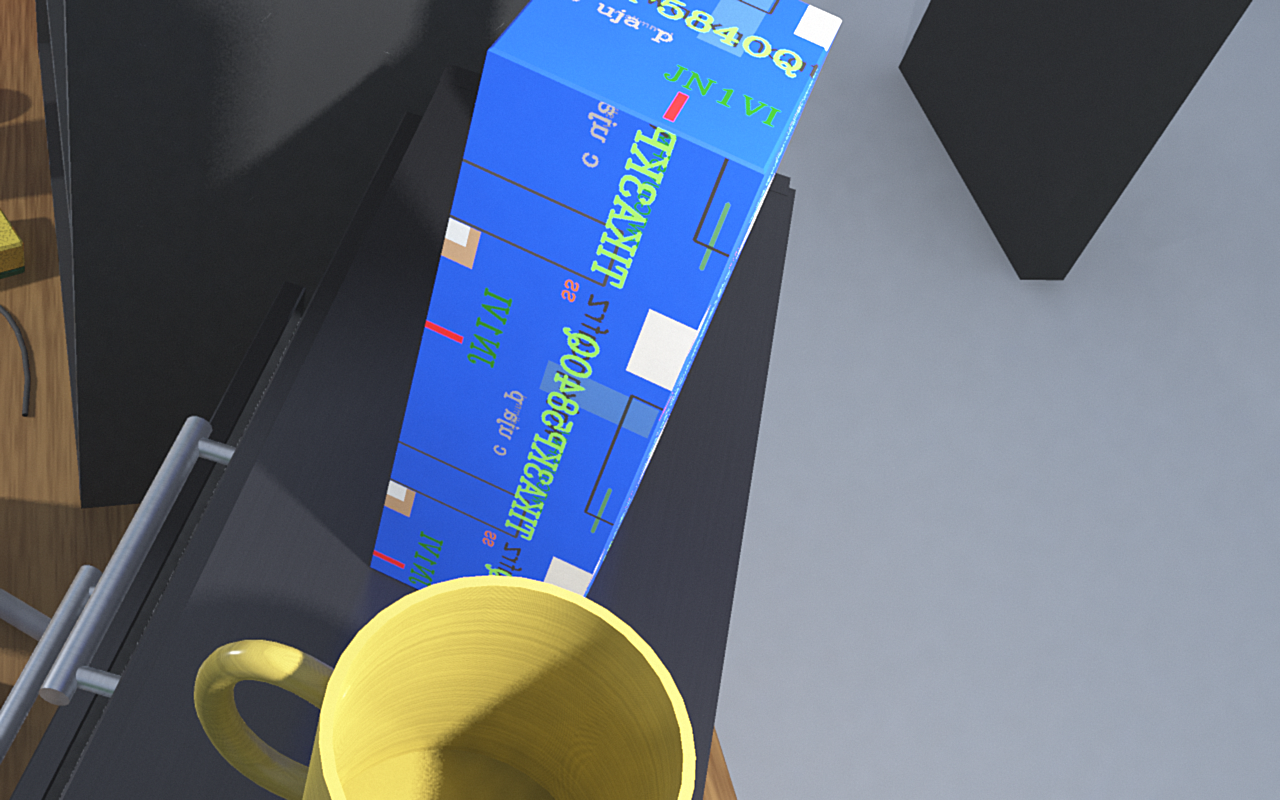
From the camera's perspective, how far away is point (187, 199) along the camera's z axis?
75.7cm

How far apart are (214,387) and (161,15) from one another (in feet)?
0.900

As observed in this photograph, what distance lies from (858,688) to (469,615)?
5.245 ft

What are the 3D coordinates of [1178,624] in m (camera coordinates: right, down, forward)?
(0.810, 0.338, 2.136)

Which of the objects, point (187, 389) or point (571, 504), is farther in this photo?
point (187, 389)

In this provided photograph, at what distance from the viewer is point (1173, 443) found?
94.83 inches

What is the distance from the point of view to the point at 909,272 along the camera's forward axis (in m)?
2.522

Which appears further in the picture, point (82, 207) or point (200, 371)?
point (200, 371)

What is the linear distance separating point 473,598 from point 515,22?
145mm

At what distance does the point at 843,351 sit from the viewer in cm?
233.7

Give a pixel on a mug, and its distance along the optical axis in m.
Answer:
(468,703), 0.411 m

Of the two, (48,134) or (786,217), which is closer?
(786,217)

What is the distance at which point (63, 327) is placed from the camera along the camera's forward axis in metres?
1.021

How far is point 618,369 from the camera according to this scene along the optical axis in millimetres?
373

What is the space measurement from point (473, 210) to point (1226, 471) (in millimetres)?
2295

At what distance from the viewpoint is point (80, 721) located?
0.564m

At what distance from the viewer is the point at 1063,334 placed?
252.4 cm

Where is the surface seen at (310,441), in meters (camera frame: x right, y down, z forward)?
(-0.116, 0.015, 0.499)
